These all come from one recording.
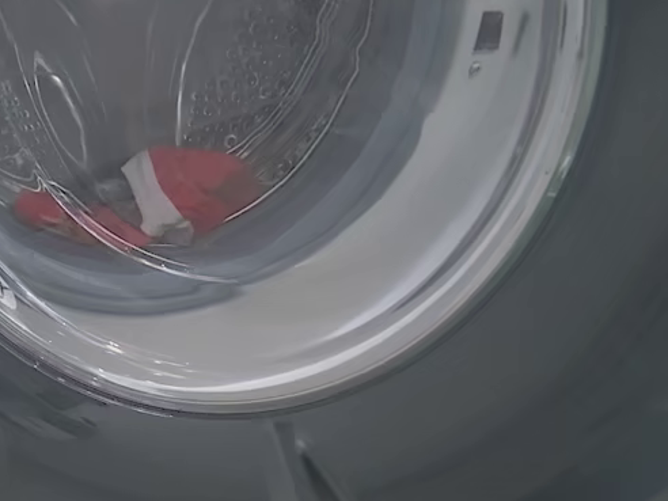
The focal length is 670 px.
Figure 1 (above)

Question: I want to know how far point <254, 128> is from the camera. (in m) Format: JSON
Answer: {"result_m": 0.416}

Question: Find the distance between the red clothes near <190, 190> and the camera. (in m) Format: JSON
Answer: {"result_m": 0.419}

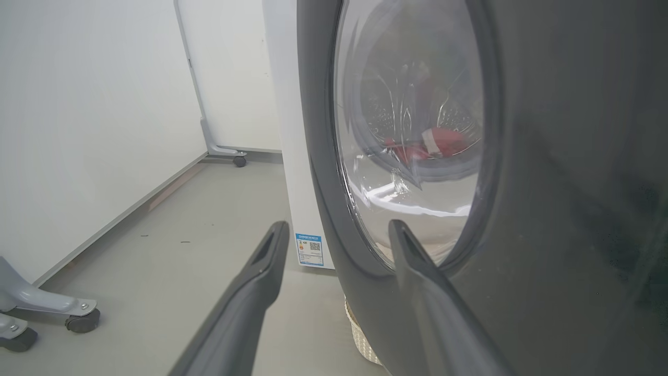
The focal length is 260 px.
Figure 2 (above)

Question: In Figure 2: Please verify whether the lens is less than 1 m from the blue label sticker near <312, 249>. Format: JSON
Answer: {"result": true}

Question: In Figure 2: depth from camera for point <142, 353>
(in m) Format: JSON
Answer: {"result_m": 0.478}

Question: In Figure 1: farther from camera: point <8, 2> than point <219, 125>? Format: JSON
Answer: {"result": false}

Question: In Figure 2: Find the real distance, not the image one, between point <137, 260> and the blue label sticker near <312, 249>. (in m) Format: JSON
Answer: {"result_m": 0.512}

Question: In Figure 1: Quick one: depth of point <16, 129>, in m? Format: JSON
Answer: {"result_m": 0.355}

